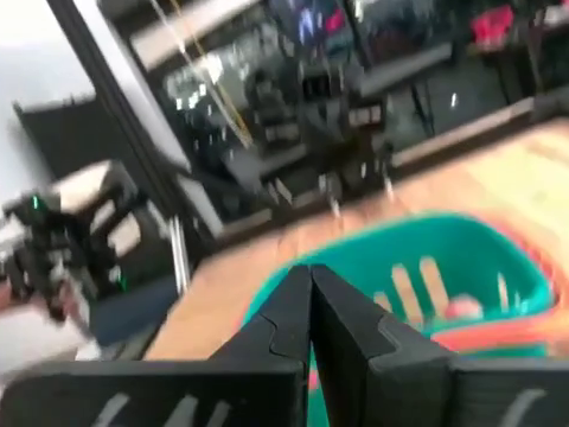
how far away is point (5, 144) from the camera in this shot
2.834 m
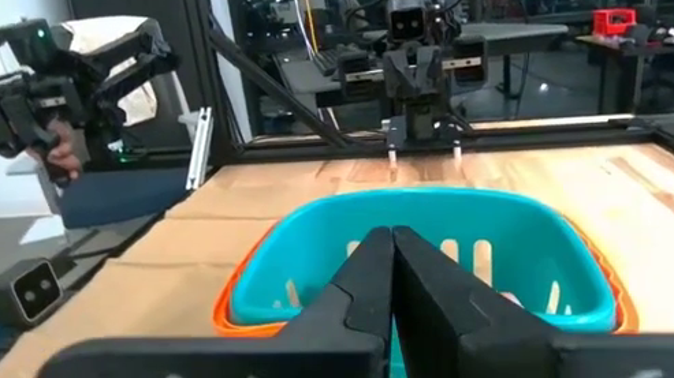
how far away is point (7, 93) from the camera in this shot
0.542 m
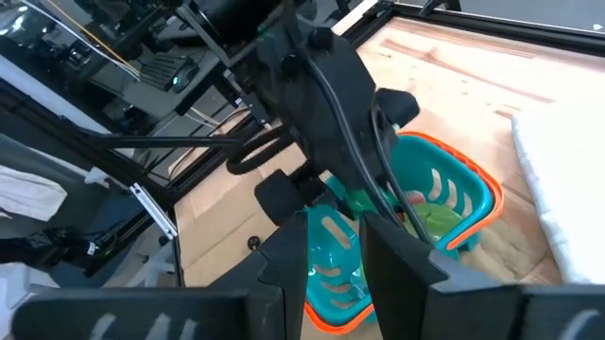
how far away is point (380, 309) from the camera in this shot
0.085 m
